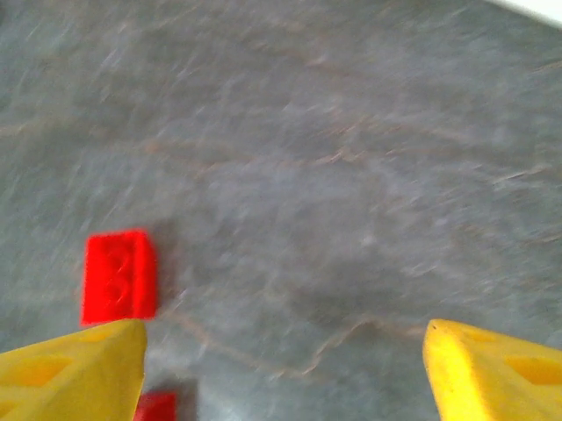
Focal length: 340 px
Which side of the fingers is the red lego at pixel (119, 274) on, and how far over?
(A) right by 3.5 inches
(B) left by 3.5 inches
=> (B) left by 3.5 inches
How far past the fingertips, in the pointing direction, is the red lego at pixel (119, 274)?
(A) 1.9 inches
(B) 3.1 inches
=> (B) 3.1 inches
